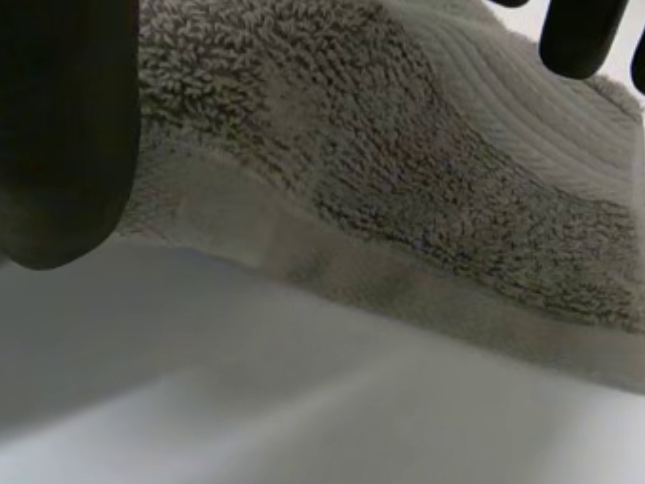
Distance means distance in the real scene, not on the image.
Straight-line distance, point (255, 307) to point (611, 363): 9cm.
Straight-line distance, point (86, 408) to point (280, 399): 4cm.
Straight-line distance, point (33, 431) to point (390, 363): 8cm.
